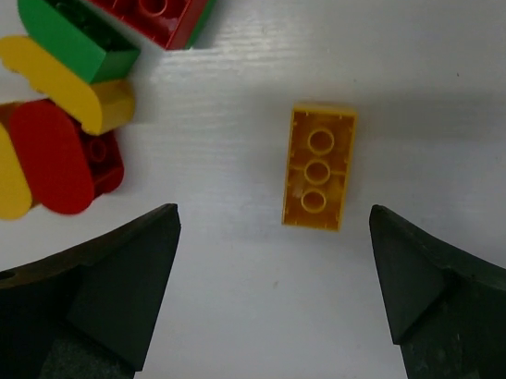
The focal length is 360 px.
Question: In a mirror-image copy of this photo, is the yellow lego at (323,129) to the left or right of the red lego at (70,166)?
Answer: left

Question: Is the yellow lego at (323,129) the wrong answer to 'which is more to the right in this image, the yellow lego at (323,129) or the red lego at (70,166)?'
Answer: no

